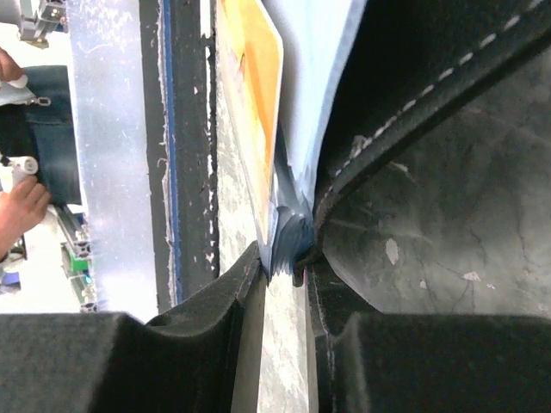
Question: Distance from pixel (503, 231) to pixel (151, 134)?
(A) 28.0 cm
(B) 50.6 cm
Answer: A

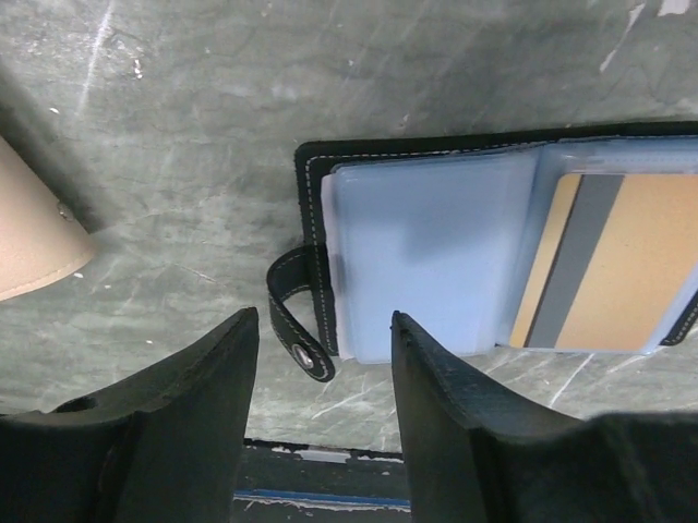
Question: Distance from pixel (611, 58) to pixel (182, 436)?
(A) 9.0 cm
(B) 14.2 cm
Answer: B

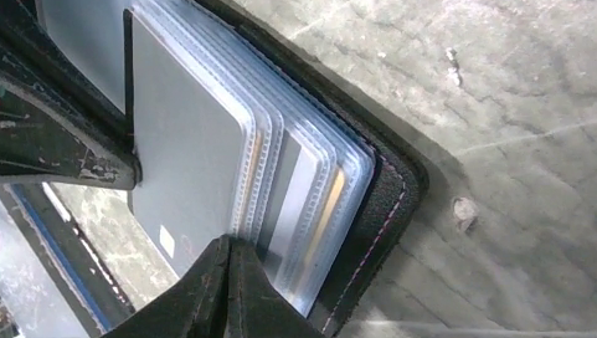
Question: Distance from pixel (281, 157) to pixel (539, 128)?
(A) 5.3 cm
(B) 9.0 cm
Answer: A

